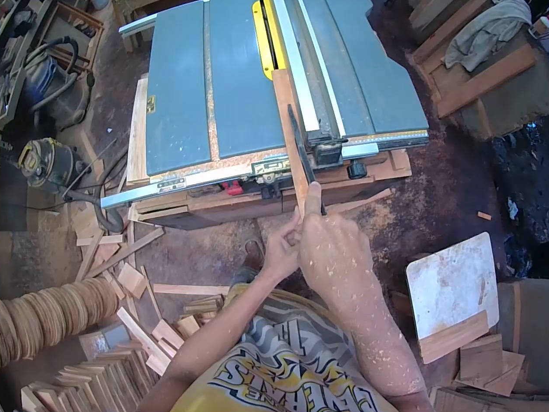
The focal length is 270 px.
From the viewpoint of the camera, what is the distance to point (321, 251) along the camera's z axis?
0.259 metres

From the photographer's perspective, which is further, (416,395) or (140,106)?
(140,106)

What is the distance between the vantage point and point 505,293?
1.161m

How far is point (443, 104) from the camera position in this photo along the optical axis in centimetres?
140.4

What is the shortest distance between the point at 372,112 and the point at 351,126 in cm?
6.7

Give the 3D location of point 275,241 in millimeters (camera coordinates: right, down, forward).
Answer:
(2, 63, 476)

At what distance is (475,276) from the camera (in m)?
0.938

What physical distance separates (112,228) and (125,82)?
98.5 cm

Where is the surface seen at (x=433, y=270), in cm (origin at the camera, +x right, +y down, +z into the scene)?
(65.8, 27.0, 95.1)

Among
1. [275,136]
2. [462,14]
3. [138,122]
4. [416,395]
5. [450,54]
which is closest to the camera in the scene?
[416,395]

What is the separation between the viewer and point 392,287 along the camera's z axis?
1.355m

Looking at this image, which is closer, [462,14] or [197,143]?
[197,143]

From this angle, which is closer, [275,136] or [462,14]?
[275,136]

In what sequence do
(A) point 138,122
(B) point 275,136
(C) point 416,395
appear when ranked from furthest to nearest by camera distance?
(A) point 138,122
(B) point 275,136
(C) point 416,395

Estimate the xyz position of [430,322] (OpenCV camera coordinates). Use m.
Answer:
(0.656, 0.498, 0.924)

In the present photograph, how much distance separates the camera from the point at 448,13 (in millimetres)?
1076

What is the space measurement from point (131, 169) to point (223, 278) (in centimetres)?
78.7

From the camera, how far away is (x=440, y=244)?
135.3 centimetres

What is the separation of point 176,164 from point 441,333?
1.158 metres

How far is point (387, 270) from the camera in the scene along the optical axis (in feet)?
4.434

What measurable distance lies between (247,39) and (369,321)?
0.672 m

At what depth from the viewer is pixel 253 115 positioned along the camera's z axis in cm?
56.2

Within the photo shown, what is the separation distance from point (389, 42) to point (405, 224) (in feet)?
3.960
